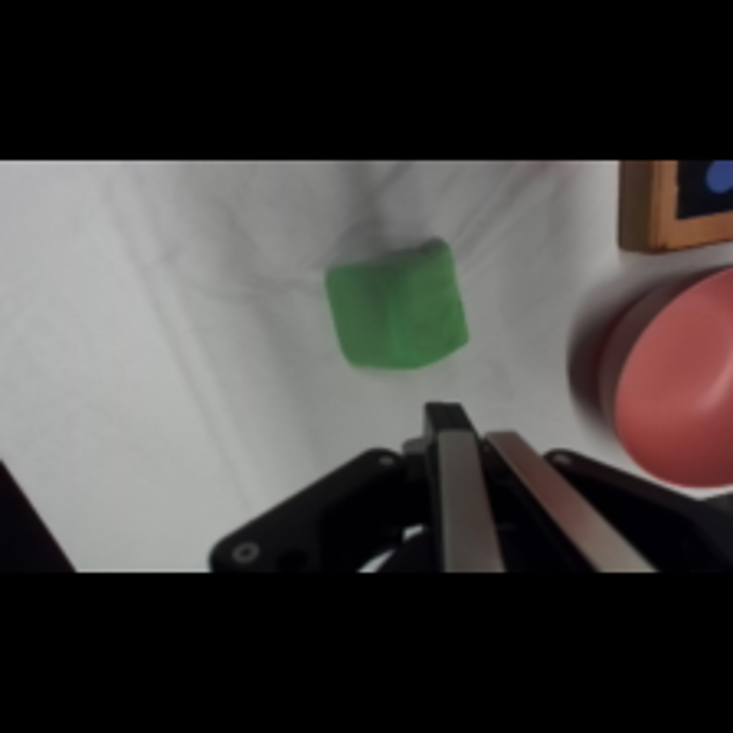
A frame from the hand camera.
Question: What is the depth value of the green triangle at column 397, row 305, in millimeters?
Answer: 274 millimeters.

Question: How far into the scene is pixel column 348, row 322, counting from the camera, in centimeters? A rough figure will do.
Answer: 30 centimeters.

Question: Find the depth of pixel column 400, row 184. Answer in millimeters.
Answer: 290 millimeters.

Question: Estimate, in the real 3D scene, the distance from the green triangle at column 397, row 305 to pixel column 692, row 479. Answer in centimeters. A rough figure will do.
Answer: 28 centimeters.

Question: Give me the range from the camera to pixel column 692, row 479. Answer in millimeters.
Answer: 316 millimeters.

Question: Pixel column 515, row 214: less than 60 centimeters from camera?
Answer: Yes.

